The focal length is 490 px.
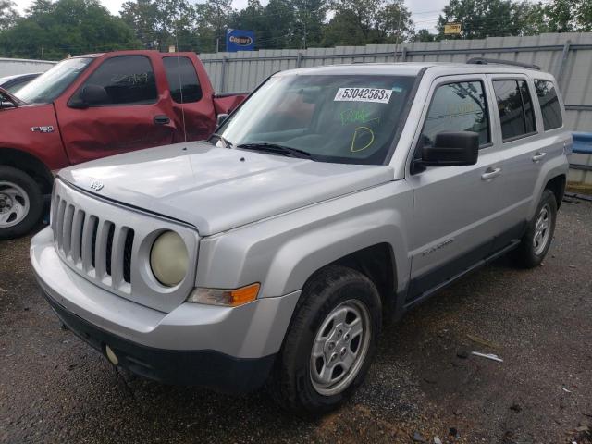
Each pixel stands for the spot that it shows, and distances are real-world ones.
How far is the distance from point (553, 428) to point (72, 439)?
8.05 feet

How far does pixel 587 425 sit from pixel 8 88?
8.22 meters

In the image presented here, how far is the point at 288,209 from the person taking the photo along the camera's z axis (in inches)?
88.8

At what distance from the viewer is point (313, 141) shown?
3121 millimetres

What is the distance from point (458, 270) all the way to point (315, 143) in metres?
1.41

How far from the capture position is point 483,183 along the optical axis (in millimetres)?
3492

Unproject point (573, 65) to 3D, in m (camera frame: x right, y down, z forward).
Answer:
(5.02, -2.83, 8.94)

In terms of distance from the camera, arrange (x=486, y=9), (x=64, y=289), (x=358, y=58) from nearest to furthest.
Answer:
(x=64, y=289) → (x=358, y=58) → (x=486, y=9)

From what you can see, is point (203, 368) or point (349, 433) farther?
point (349, 433)

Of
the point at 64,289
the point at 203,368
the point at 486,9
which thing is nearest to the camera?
the point at 203,368

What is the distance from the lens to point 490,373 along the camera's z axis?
10.2 feet

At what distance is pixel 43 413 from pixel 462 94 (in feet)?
10.7

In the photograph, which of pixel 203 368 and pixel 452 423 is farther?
pixel 452 423

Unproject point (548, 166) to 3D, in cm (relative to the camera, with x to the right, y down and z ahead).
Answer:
(228, -50, 446)

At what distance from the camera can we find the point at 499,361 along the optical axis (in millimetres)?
3258

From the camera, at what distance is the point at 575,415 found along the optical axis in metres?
2.72

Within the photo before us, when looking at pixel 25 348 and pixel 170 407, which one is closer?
pixel 170 407

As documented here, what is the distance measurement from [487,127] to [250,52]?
36.2 feet

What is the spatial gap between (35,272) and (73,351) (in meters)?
0.73

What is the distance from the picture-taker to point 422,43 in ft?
34.8

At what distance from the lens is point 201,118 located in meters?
6.41

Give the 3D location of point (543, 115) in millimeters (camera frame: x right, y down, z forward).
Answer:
(2260, -976, 4520)

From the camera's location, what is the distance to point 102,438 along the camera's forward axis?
7.95 ft
